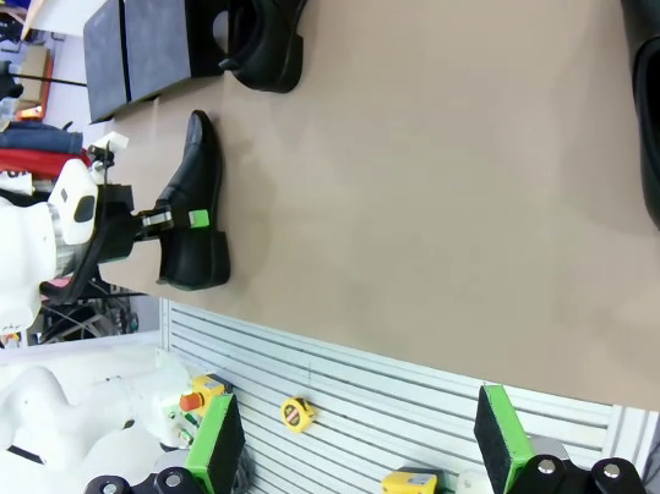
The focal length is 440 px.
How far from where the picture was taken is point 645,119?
0.750 ft

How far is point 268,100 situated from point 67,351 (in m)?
1.752

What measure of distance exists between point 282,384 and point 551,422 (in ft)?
1.567

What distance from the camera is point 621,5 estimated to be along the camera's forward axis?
0.279 m

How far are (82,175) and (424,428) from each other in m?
0.545

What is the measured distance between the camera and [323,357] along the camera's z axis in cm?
71.2

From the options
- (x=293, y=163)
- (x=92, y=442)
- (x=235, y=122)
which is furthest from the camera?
(x=92, y=442)

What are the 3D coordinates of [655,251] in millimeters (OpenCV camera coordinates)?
(263, 0, 292)

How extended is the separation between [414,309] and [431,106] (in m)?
0.209

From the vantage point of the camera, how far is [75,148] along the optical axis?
5.435 feet

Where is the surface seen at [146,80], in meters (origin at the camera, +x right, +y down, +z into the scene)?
(-0.321, -0.293, 0.695)

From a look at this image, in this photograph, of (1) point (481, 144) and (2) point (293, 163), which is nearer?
(1) point (481, 144)

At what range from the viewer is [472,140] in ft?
1.318

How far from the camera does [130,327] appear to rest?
3049 mm

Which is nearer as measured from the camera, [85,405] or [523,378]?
[523,378]

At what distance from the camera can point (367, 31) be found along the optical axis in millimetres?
477

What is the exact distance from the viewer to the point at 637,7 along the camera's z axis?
0.247m

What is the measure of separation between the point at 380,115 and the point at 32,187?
5.281ft

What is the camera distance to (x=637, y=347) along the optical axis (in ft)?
0.989

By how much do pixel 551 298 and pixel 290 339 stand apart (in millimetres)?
498

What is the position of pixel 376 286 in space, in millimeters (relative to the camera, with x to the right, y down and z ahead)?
(50, 43, 478)

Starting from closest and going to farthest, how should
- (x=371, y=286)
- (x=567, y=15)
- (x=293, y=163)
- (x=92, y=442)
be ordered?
(x=567, y=15) → (x=371, y=286) → (x=293, y=163) → (x=92, y=442)

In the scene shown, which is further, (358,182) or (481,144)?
(358,182)
